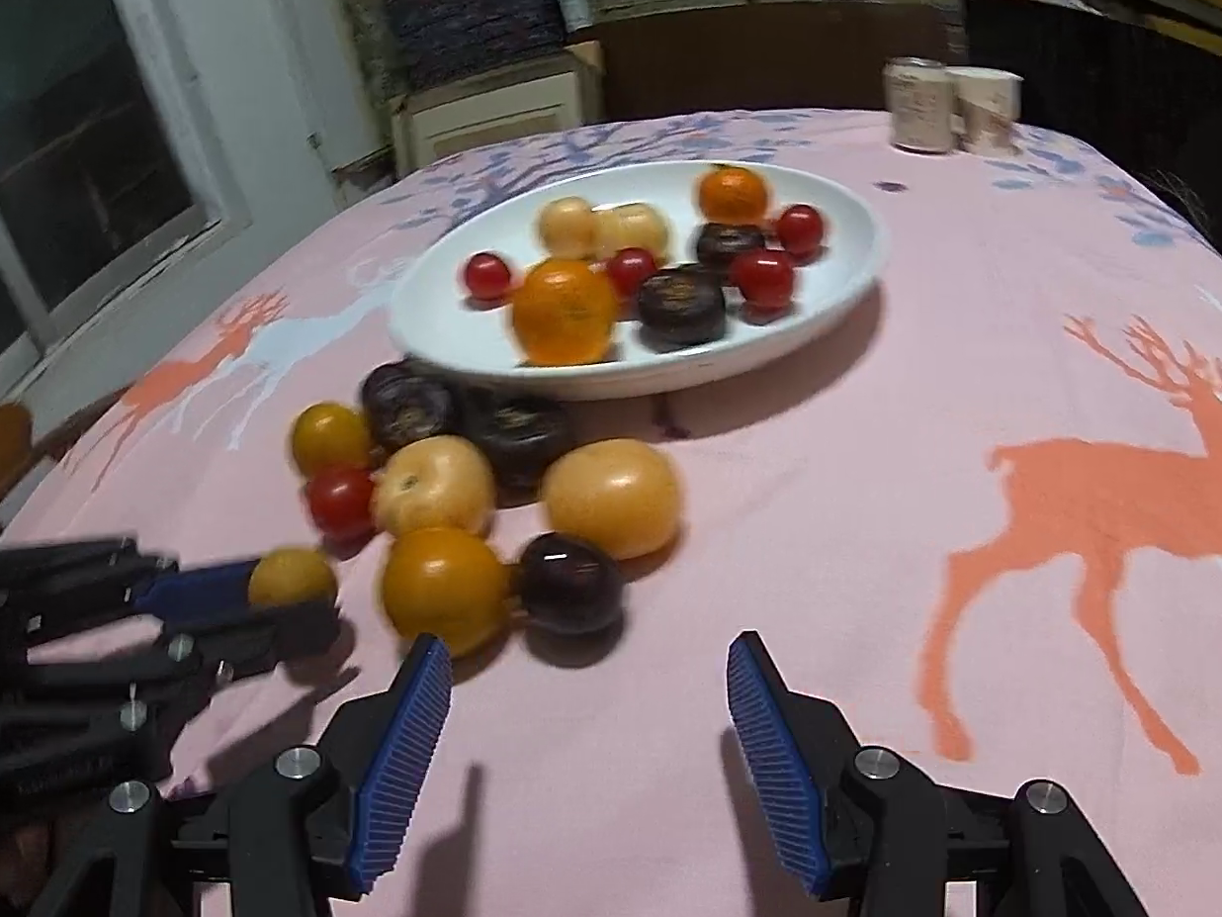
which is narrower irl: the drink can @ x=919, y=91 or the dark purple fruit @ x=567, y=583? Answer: dark purple fruit
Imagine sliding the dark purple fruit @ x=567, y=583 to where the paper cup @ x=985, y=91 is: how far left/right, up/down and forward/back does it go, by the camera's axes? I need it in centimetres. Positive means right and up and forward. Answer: [+36.3, +38.6, +22.1]
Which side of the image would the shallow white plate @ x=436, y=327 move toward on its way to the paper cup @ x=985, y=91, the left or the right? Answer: right
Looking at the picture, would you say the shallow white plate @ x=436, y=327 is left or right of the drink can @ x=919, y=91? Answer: left
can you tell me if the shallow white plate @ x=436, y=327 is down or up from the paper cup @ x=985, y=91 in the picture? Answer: down
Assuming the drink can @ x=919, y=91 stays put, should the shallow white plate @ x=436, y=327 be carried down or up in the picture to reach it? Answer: up
